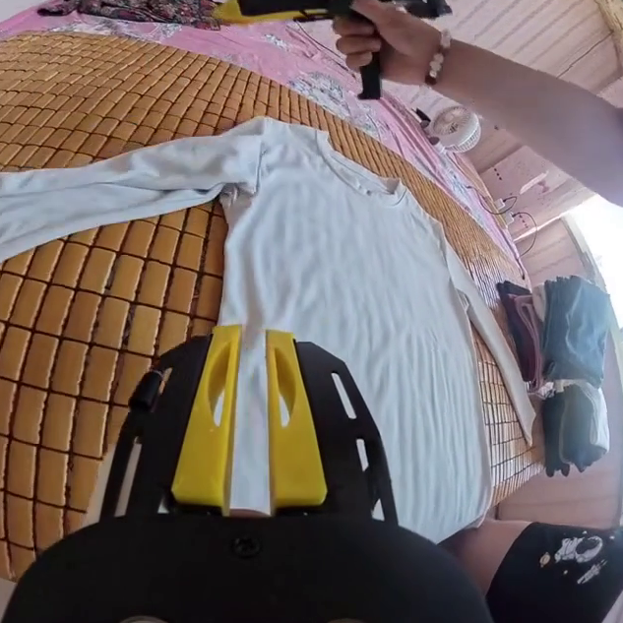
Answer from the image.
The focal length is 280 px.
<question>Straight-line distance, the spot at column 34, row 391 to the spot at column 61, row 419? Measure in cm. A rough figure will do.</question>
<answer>Straight-line distance, the spot at column 34, row 391 to the spot at column 61, row 419: 3 centimetres.</answer>
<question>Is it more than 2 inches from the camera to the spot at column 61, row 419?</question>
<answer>yep</answer>
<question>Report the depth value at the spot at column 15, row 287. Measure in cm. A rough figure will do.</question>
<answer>The distance from the camera to the spot at column 15, row 287 is 12 centimetres.</answer>
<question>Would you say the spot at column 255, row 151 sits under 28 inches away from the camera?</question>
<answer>yep</answer>
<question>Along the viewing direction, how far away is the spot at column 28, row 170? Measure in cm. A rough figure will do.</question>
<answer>Seen from the camera, the spot at column 28, row 170 lies at a depth of 14 centimetres.</answer>
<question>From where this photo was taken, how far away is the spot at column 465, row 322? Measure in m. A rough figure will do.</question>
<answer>In camera coordinates, the spot at column 465, row 322 has a depth of 0.47 metres.</answer>
